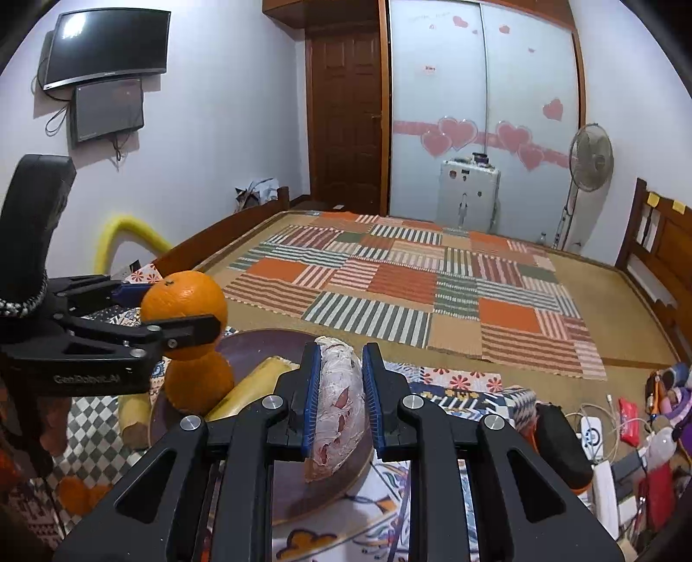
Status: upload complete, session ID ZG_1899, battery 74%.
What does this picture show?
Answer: It shows black grippers handling items over a purple plate in a bedroom with a patchwork-covered bed, a wardrobe, a fan and a wall-mounted TV.
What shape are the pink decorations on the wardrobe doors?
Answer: Heart-shaped
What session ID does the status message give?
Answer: ZG_1899
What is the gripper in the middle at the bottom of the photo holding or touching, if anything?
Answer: It has a whitish, plastic-wrapped item with reddish patches between its jaws.
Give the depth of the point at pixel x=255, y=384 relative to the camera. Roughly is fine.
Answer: Somewhere near 0.19 m.
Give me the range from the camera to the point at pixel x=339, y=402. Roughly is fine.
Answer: 0.10 m or so.
